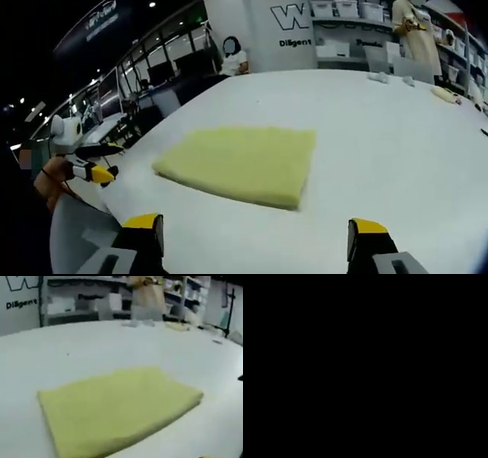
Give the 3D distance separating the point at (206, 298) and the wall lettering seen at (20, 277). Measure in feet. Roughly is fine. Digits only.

16

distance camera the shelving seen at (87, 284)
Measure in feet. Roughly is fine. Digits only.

8

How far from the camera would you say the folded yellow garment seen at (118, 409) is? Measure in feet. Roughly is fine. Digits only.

1

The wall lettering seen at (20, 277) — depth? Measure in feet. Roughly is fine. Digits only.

6

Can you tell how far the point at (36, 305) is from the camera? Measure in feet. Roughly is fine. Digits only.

7

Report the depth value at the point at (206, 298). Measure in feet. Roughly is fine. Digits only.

14

